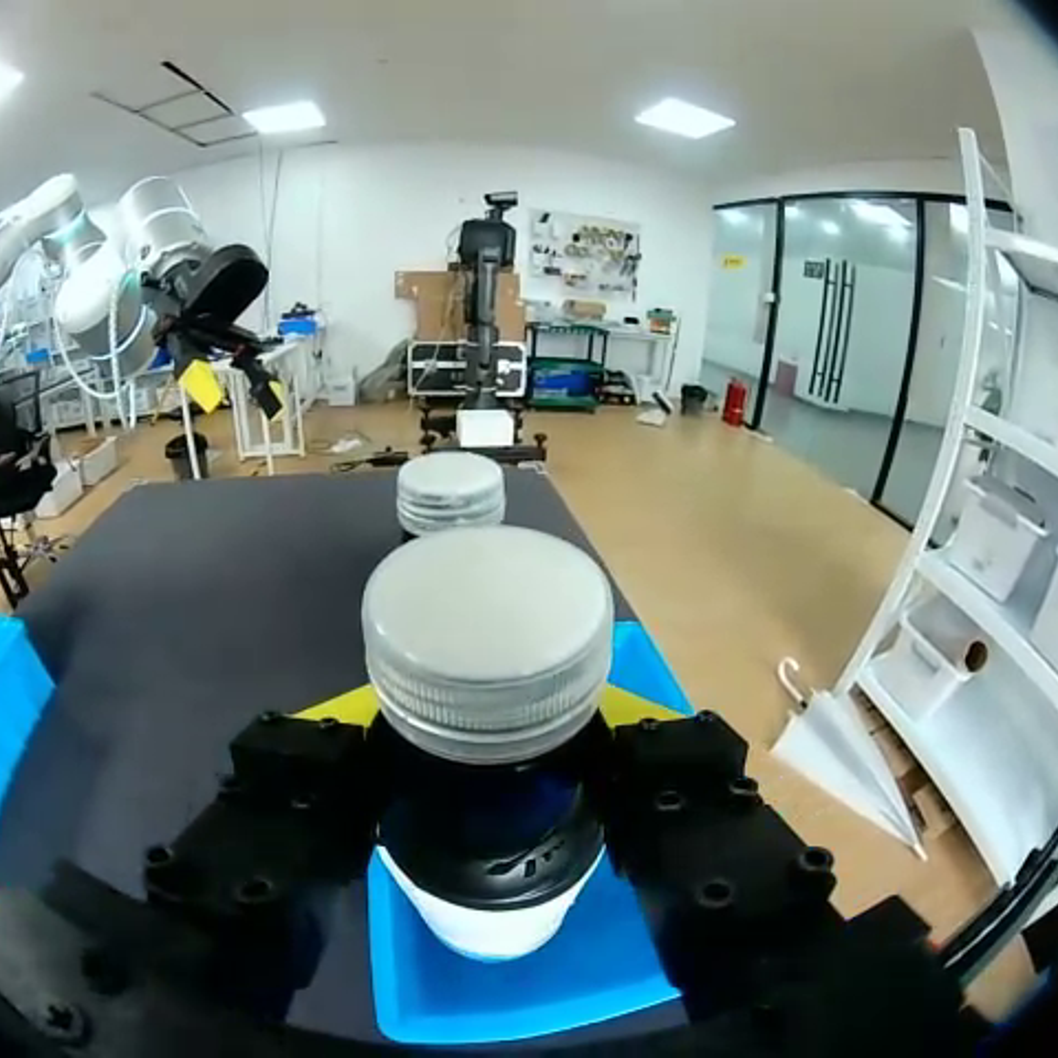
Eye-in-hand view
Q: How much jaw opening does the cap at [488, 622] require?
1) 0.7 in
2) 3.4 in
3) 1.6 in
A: 3
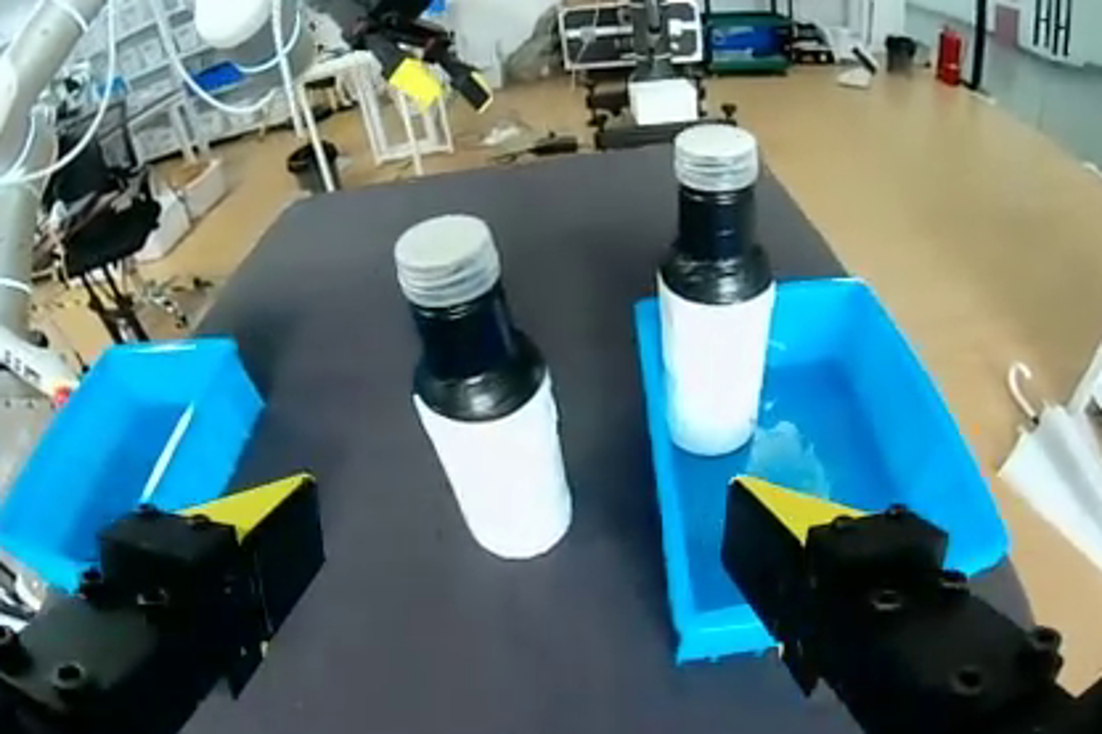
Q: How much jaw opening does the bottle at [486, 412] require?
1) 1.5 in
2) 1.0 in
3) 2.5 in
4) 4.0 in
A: 3
